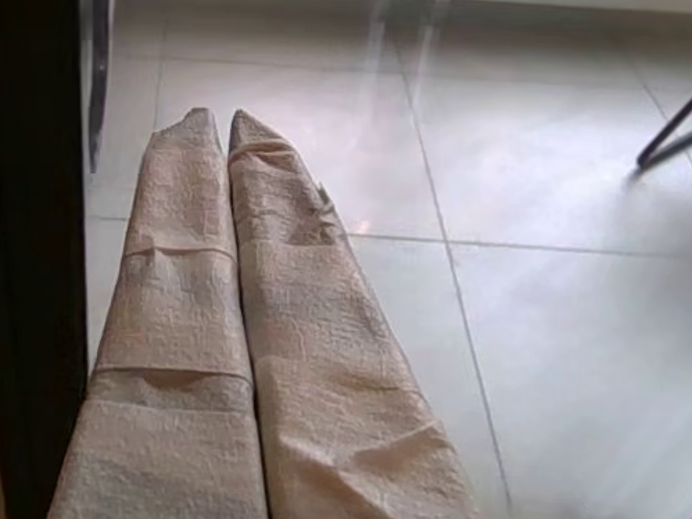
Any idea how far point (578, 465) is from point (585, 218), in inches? ~20.7 inches
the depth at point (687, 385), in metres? ~1.611 metres
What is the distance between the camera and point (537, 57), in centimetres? ~211.2 centimetres
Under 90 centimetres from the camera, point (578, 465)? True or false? false
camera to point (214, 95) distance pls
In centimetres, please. ~185.3 centimetres
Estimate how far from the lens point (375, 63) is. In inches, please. ~79.1 inches
